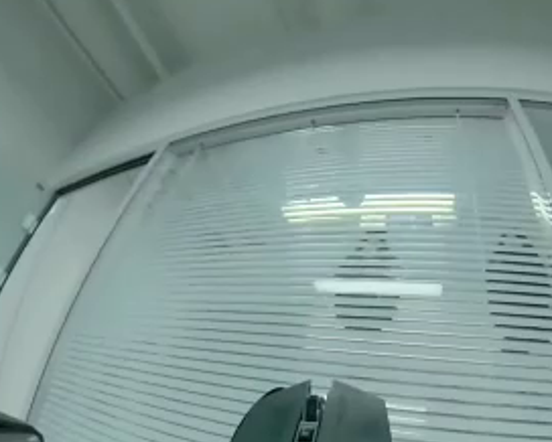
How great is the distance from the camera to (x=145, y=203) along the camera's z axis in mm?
1185

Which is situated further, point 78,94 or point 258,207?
point 78,94

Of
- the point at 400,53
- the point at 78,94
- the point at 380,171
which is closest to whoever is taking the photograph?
the point at 380,171

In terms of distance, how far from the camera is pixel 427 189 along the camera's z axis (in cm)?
74.5

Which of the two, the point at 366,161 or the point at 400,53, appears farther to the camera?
the point at 400,53

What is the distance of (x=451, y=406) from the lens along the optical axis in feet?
1.237

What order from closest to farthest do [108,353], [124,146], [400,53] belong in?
[108,353], [400,53], [124,146]

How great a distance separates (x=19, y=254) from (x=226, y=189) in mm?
1468

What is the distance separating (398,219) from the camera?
2.301 ft

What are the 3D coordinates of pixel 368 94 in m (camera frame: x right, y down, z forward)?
(0.313, -0.460, 1.101)

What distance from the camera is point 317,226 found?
0.773 metres

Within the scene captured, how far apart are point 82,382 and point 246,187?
2.429 feet

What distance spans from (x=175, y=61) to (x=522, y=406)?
2.979 meters

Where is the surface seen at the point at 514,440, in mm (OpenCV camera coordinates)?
(365, 301, 302)

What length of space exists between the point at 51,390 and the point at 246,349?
0.642m

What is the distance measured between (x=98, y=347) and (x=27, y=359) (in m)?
0.500

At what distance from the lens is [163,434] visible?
500 mm

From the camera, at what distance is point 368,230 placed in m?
0.708

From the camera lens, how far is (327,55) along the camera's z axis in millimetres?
1540

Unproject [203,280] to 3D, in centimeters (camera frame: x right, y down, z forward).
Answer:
(-18.4, 14.6, 77.0)

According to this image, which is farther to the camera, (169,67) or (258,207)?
(169,67)

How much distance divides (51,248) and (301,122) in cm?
131.6

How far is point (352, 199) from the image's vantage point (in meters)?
0.802
